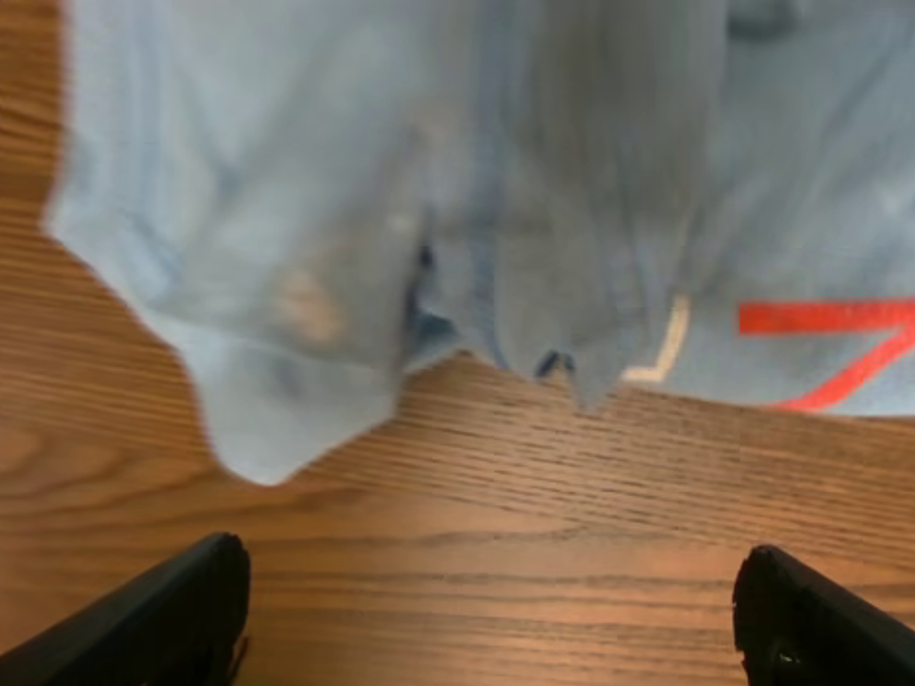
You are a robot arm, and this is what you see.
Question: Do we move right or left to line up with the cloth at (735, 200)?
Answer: Right

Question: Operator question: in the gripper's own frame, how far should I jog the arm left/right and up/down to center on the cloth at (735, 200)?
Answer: Right by 5.6 centimetres, then up by 3.9 centimetres

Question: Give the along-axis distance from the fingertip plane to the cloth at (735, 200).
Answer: 7.5 centimetres

